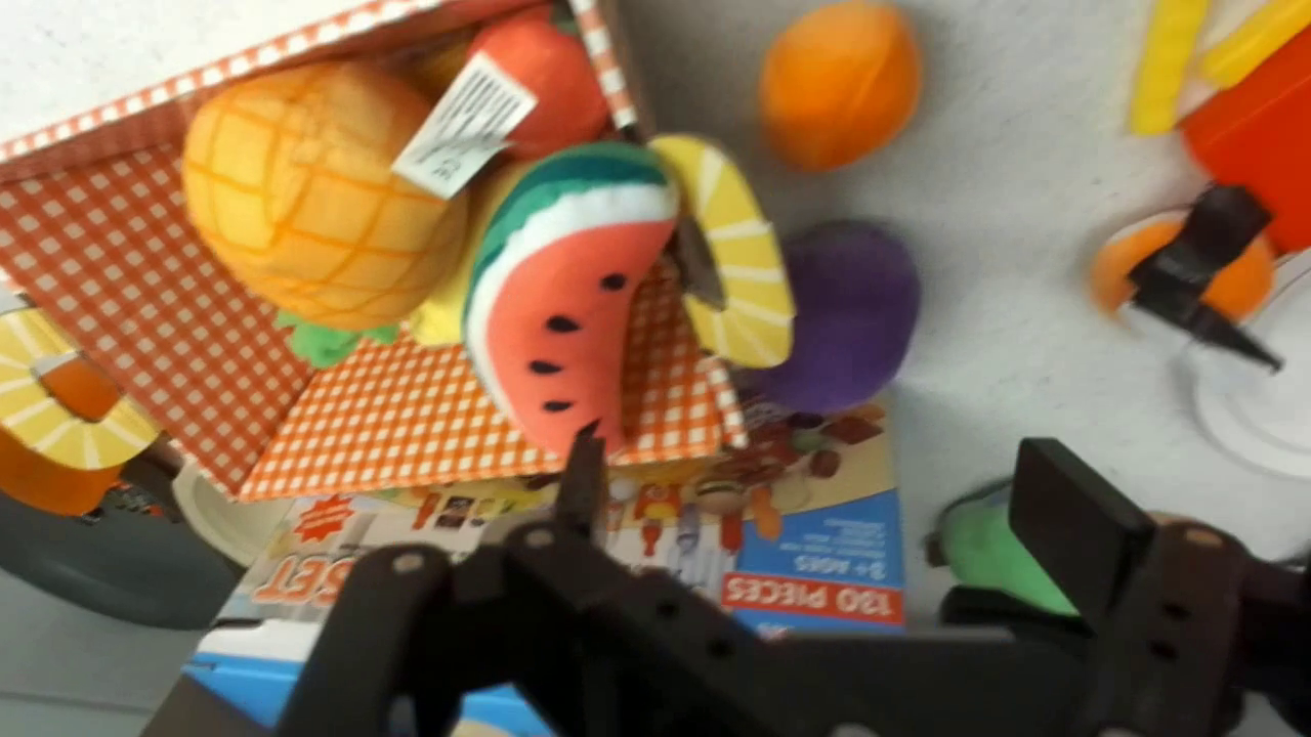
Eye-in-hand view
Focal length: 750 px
Input: Jaw opening for the seeded watermelon located at x=580, y=228?
Output: About 4.7 cm
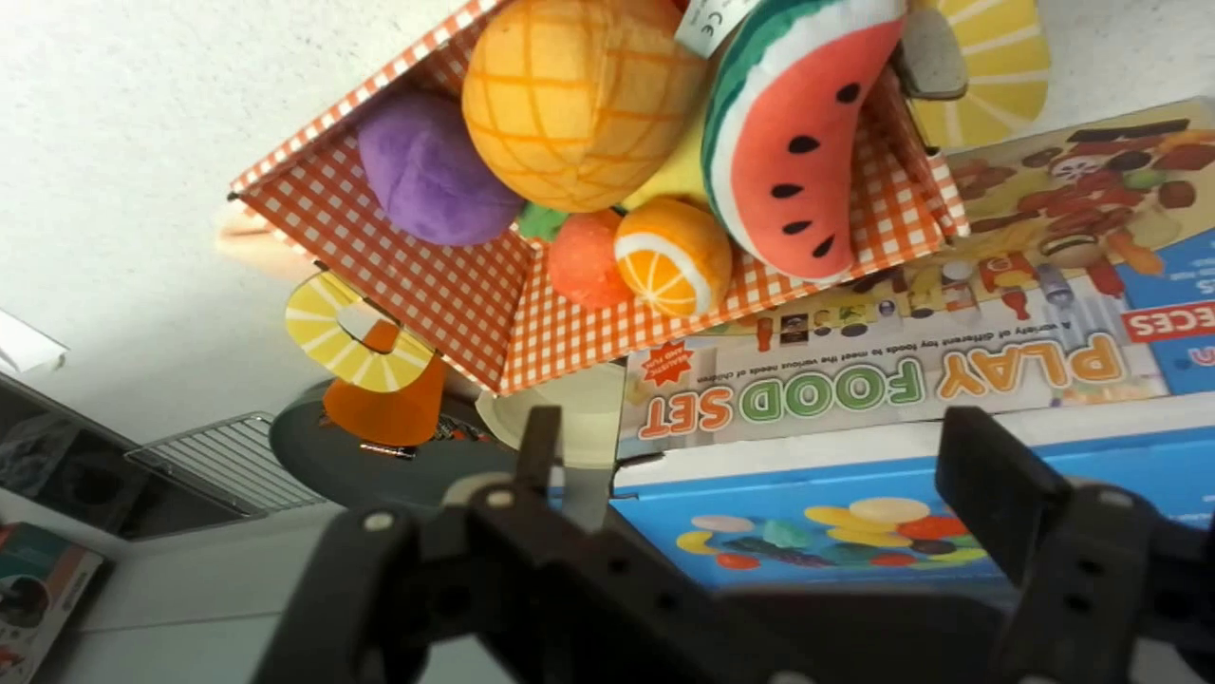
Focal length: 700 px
Input: Jaw opening for the orange slice plush located at x=672, y=243?
Output: About 5.4 cm
